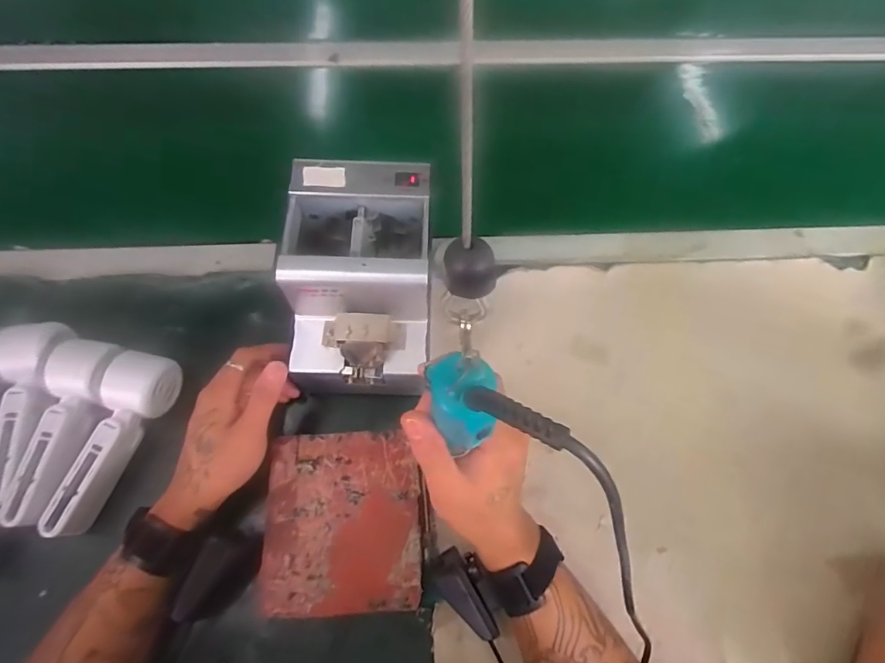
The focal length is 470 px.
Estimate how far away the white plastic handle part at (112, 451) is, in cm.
42.6
